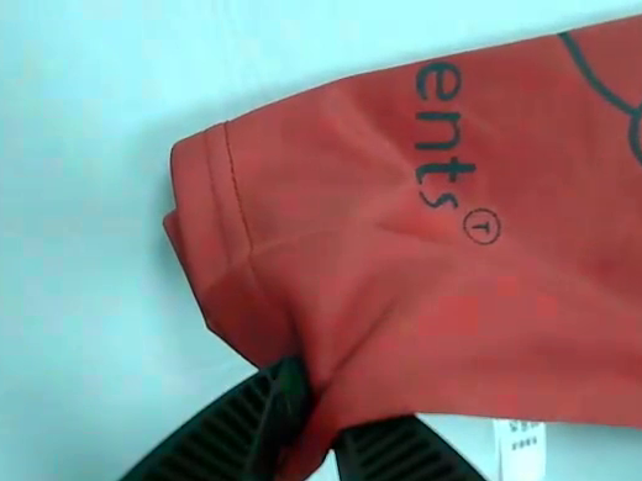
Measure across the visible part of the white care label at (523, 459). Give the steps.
True size ≈ 1.7 cm
Edges: (498, 459), (545, 459)
Size in pixels = 545 - 498 = 47 px
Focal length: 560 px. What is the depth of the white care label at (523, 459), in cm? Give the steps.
Distance = focal length * true size / size in pixels = 560 * 1.7 / 47 = 20.3 cm
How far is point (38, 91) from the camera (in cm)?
16.8
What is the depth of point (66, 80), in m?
0.167
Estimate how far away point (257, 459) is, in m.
0.101
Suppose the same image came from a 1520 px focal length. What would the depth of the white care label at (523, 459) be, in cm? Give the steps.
Distance = focal length * true size / size in pixels = 1520 * 1.7 / 47 = 55.0 cm
